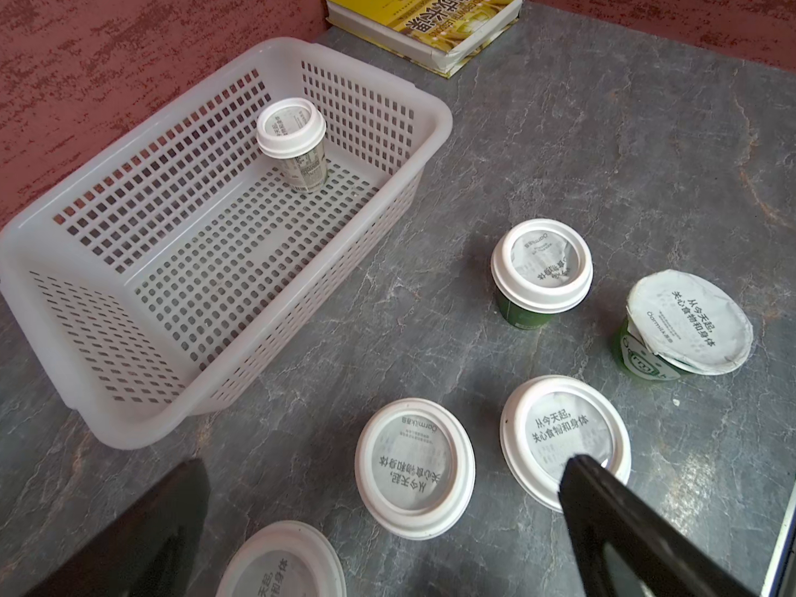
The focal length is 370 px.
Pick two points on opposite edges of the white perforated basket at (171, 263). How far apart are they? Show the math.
Actual size ≈ 35.5 cm
Opposite edges: (43, 366), (423, 92)
Size in the image = √((423 − 43)² + (366 − 92)²) = 468 px
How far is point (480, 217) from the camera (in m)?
0.40
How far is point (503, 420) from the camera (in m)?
0.23
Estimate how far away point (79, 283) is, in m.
0.35
